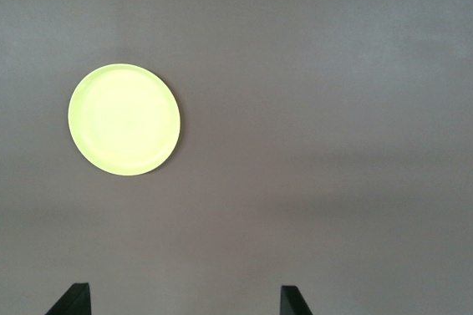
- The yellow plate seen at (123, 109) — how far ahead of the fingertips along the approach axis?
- 0.400 m
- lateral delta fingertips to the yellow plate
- 0.132 m to the left
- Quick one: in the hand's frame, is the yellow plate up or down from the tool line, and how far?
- 0.126 m up
